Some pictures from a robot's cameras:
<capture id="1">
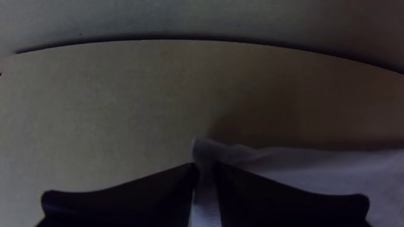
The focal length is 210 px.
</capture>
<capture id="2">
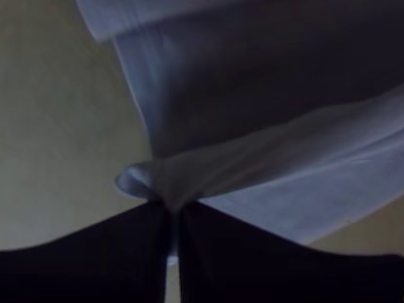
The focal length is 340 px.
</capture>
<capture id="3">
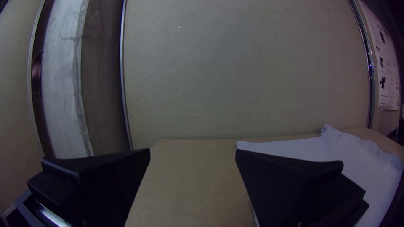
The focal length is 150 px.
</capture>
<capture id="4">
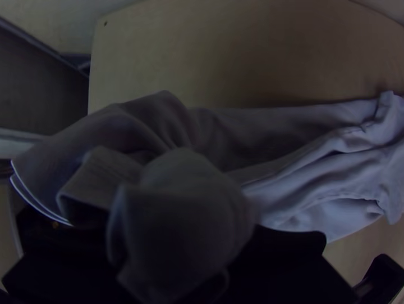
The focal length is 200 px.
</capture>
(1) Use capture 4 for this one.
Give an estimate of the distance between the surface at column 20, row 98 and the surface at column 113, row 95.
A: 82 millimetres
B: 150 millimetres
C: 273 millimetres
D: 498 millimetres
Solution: C
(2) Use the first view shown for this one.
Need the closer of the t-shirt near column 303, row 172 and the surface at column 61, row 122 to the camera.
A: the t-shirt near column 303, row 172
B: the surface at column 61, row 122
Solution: A
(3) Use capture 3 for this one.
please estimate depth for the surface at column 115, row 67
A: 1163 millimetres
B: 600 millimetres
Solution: B
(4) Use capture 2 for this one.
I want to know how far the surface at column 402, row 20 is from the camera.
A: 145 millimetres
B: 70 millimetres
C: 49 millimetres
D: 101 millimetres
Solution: A
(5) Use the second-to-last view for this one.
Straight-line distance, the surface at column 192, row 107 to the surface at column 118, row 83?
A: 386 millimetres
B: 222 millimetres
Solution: A
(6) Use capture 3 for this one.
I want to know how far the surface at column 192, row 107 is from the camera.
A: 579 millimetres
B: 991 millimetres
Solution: A
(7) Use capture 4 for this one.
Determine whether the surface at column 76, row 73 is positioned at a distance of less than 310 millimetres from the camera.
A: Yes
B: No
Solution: B
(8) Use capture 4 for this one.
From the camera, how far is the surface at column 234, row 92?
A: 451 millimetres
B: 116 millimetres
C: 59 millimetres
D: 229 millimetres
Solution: D
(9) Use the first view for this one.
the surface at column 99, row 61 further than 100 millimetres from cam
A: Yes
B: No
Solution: A
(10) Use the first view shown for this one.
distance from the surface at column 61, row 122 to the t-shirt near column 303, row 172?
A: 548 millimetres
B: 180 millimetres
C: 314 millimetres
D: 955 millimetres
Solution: B
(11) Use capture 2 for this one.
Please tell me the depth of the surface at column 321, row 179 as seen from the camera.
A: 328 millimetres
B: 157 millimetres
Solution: B
